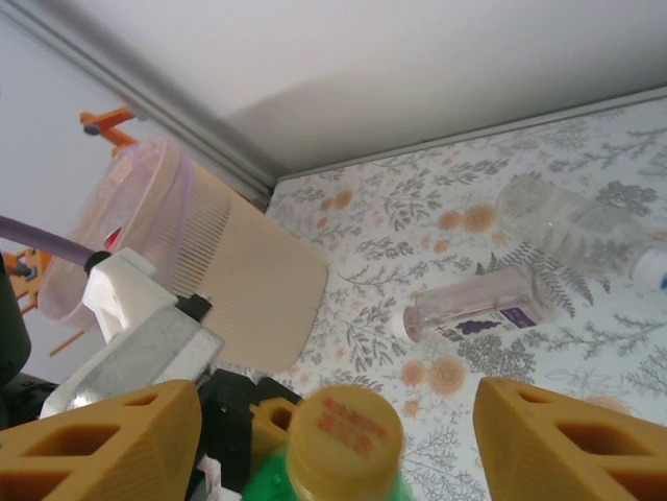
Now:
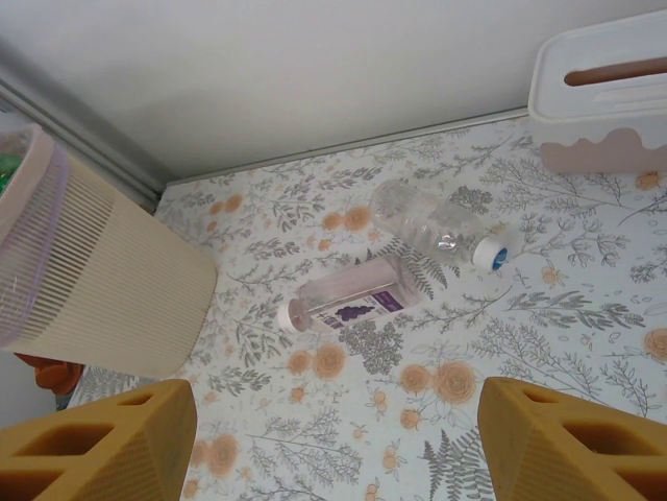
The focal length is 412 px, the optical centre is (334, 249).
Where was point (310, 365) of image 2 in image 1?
[425, 378]
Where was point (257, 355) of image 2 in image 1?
[369, 361]
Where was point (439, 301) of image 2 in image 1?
[582, 319]
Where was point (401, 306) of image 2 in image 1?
[534, 322]
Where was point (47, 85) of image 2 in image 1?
[175, 92]
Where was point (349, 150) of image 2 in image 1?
[469, 141]
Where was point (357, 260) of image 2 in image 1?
[479, 265]
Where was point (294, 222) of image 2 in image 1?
[407, 221]
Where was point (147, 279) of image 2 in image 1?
[262, 279]
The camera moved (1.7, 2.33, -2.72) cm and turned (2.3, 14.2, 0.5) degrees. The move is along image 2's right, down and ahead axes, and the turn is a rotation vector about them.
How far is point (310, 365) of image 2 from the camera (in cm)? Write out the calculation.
In image 1: (425, 378)
Lens distortion: small
With the camera's turn undone = (425, 378) rotated by (-2.3, -14.2, -0.5) degrees = (323, 393)
Disparity in y = 393 - 365 = 28 px
Pixels from centre = 393 - 249 = 144 px
Depth = (focal length * move down - pixels from centre * move ahead) / disparity = (412 * 2.33 - 144 * (-2.72)) / 28 = (959.96 - (-391.68)) / 28 = 1351.64 / 28 = 48.3 cm
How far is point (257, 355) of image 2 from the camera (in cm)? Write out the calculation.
In image 1: (369, 361)
Lens distortion: small
With the camera's turn undone = (369, 361) rotated by (-2.3, -14.2, -0.5) degrees = (267, 380)
Disparity in y = 380 - 355 = 25 px
Pixels from centre = 380 - 249 = 131 px
Depth = (focal length * move down - pixels from centre * move ahead) / disparity = (412 * 2.33 - 131 * (-2.72)) / 25 = (959.96 - (-356.32)) / 25 = 1316.28 / 25 = 52.7 cm
